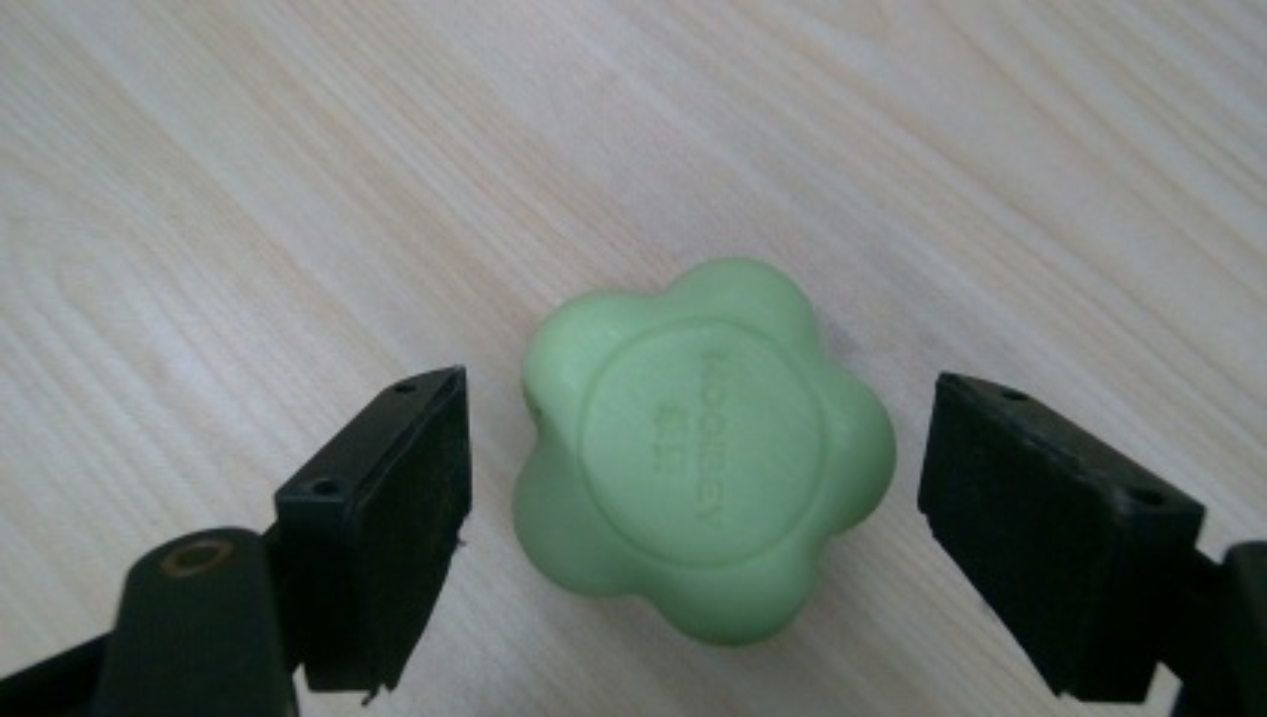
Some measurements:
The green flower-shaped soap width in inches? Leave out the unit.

2.4

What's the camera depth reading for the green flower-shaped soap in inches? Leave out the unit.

4.1

